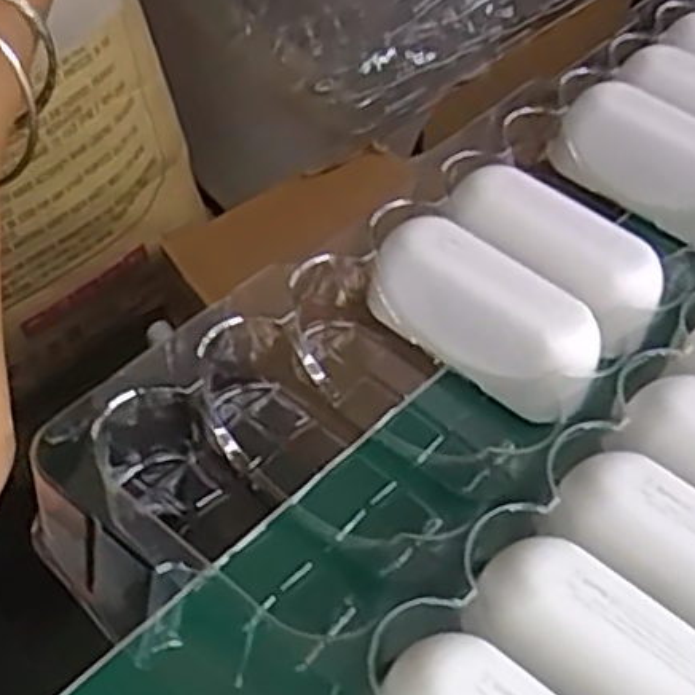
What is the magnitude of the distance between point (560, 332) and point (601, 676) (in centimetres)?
8.6

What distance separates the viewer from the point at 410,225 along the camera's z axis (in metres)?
0.248

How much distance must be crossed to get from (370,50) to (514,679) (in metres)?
0.758

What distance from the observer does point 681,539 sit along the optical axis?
0.196 m

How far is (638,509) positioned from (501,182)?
10.7 centimetres

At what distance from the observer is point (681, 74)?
31.4 centimetres

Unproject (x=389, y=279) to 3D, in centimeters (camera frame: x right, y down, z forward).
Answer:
(1.1, -1.7, 25.1)

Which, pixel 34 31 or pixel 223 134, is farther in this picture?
pixel 223 134

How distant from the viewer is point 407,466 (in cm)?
22.9

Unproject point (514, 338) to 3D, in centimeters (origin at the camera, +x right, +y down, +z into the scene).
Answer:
(4.0, -0.2, 23.4)

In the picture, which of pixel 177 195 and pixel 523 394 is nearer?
pixel 523 394

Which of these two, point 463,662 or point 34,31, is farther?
point 34,31

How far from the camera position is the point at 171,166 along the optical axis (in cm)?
91.2

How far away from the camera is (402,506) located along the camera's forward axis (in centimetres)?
22.9

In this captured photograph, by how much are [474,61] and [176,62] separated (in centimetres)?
30.0

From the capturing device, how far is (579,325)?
23.3 cm

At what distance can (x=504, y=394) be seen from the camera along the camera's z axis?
0.792ft

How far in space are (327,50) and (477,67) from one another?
0.148m

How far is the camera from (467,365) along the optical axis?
9.65 inches

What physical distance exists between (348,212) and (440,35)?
170 millimetres

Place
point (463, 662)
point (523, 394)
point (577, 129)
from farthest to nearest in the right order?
point (577, 129)
point (523, 394)
point (463, 662)

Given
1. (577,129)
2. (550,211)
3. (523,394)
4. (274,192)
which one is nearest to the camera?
(523,394)

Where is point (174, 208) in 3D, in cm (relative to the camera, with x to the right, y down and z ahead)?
(-16.9, -13.4, 93.0)
